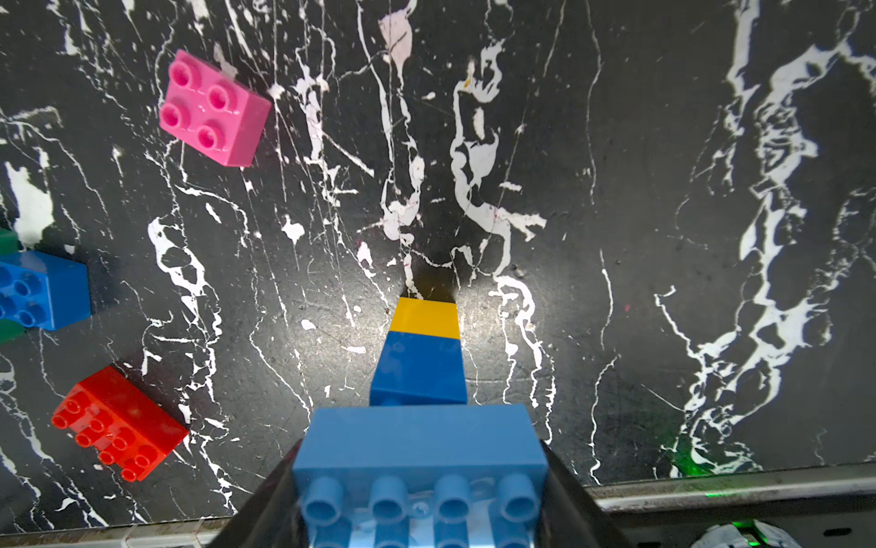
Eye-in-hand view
- does the gripper need to shift right to line up with the pink brick at pixel x=214, y=115
[A] No
[B] Yes
- A
- In the gripper's frame of reference, is the pink brick at pixel x=214, y=115 up or down from the jaws' axis, and how much?
[A] 3.4 in up
[B] 3.4 in down
- A
- fingertips to the blue block at pixel x=421, y=373, forward component along the gripper's axis only?
[A] 0.5 in
[B] 1.0 in
[C] 0.2 in
[D] 0.1 in
- B
- distance from camera to the pink brick at pixel x=214, y=115?
[A] 43.0 in
[B] 5.2 in
[C] 21.3 in
[D] 10.6 in
- B
